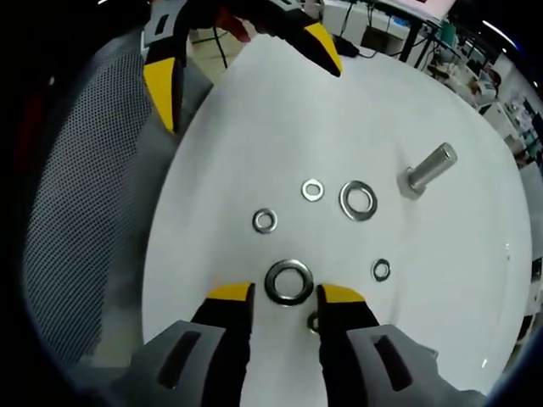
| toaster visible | No |
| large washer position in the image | (270, 284) |
